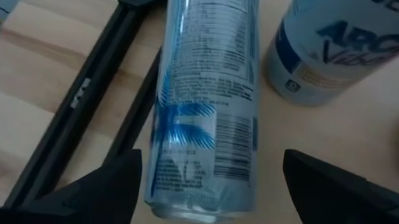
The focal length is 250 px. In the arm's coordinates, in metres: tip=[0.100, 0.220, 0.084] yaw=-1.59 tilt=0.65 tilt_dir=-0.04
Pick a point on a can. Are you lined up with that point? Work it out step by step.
Can: at (205, 101)
Going straight down, the gripper lands at: (217, 161)
Gap right in the image ~ -0.006 m
Gap up in the image ~ 0.027 m
Image right, in the arm's axes = (cos(yaw), sin(yaw)) = (cos(-1.59), sin(-1.59)) = (-0.019, -1.000)
Image up, in the arm's axes = (-sin(yaw), cos(yaw)) = (1.000, -0.019)
Move = gap right * image right + gap up * image up = -0.006 * (-0.019, -1.000) + 0.027 * (1.000, -0.019) = (0.027, 0.005) m
Goal = tip + move = (0.100, 0.220) + (0.027, 0.005) = (0.127, 0.225) m
Distance to move = sqrt(0.027**2 + 0.005**2) = 0.027 m
Lined up (within 0.02 m)? 0.027 >= 0.02, so no
